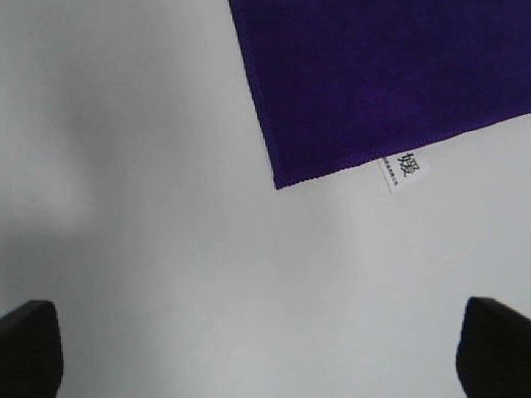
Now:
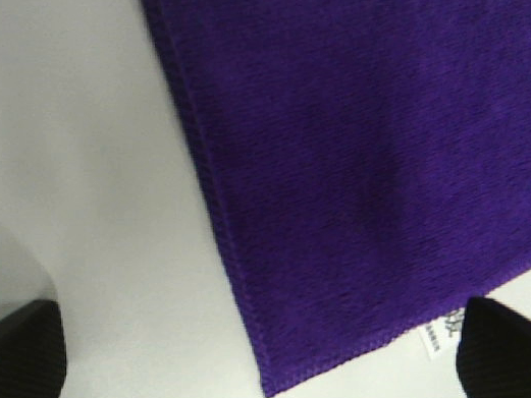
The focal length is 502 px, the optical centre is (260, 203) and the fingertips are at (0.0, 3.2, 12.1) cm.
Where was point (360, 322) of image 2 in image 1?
[339, 146]
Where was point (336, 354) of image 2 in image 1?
[324, 166]
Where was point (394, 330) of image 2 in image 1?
[362, 155]
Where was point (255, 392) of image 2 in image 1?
[270, 183]
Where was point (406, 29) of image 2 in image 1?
out of view
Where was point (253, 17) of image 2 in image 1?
out of view
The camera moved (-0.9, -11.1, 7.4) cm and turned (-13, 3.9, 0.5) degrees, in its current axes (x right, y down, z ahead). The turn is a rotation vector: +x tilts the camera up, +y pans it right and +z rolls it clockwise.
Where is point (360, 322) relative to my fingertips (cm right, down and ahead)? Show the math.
Same point in image 1: (339, 146)
Lens distortion: small
Corrected for the turn = (339, 146) rotated by (13, -3.9, -0.5) degrees = (306, 26)
Parallax in y = 26 - 322 = -296 px
Pixels from centre = 26 - 203 = -177 px
Depth = (focal length · move down - pixels from centre · move ahead) / parallax = (502 · (-11.1) - (-177) · 7.4) / (-296) = (-5572.2 - (-1309.8)) / (-296) = -4262.4 / (-296) = 14.4 cm
Right of the camera = (x - centre x) · depth / focal length = (360 - 260) · 14.4 / 502 = 2.9 cm
Down from the camera = (y - centre y) · depth / focal length = (322 - 203) · 14.4 / 502 = 3.4 cm
Offset = (right, down, depth) - fingertips = (2.9, 3.4, 14.4) - (0.0, 3.2, 12.1) = (2.9, 0.2, 2.3) cm
Would closing now pinch that exact spot? no
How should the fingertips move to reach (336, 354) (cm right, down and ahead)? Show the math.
Same point in image 1: (324, 166)
Lens distortion: small
Corrected for the turn = (324, 166) rotated by (13, -3.9, -0.5) degrees = (291, 48)
Parallax in y = 48 - 354 = -306 px
Pixels from centre = 48 - 203 = -155 px
Depth = (focal length · move down - pixels from centre · move ahead) / parallax = (502 · (-11.1) - (-155) · 7.4) / (-306) = (-5572.2 - (-1147)) / (-306) = -4425.2 / (-306) = 14.5 cm
Right of the camera = (x - centre x) · depth / focal length = (336 - 260) · 14.5 / 502 = 2.2 cm
Down from the camera = (y - centre y) · depth / focal length = (354 - 203) · 14.5 / 502 = 4.4 cm
Offset = (right, down, depth) - fingertips = (2.2, 4.4, 14.5) - (0.0, 3.2, 12.1) = (2.2, 1.2, 2.4) cm
Would closing now pinch that exact spot? no
